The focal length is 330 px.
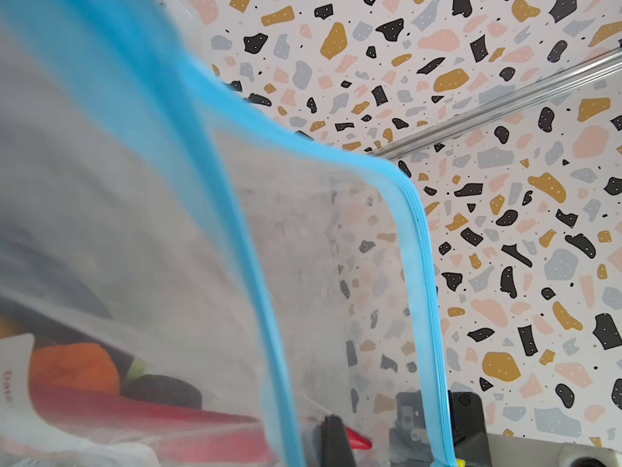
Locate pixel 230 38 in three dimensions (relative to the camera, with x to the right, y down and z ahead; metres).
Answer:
(-0.125, -0.281, 0.531)

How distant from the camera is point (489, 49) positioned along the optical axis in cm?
58.7

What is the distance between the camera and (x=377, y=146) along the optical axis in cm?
82.4

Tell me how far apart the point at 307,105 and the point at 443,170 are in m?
0.345

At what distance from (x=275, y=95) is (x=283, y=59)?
0.080 meters

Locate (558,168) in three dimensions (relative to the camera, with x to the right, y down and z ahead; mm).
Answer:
(496, -121, 651)

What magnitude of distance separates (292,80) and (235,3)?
0.511 ft

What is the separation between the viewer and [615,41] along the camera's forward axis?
23.39 inches

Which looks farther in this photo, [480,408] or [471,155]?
[471,155]

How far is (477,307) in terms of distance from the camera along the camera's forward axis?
26.83 inches

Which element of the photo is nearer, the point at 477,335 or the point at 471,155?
the point at 477,335

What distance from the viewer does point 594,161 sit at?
62.4cm

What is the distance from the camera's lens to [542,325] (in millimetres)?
620

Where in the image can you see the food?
(75, 364)

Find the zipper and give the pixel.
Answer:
(420, 246)

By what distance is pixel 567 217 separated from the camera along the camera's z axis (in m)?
0.630

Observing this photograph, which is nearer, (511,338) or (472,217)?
(511,338)

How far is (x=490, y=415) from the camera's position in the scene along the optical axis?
2.076 feet

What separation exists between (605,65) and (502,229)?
332 mm
